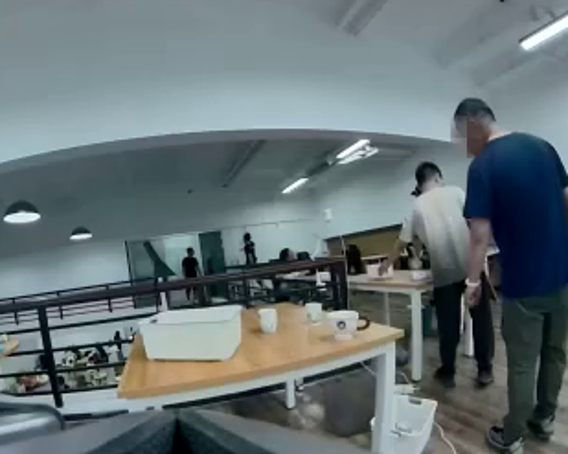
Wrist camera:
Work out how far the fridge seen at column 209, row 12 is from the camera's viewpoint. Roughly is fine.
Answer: This image doesn't seem to have a fridge in it.
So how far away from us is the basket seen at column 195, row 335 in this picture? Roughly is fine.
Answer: Estimated at 3 ft.
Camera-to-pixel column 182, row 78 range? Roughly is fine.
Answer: Roughly 7 ft.
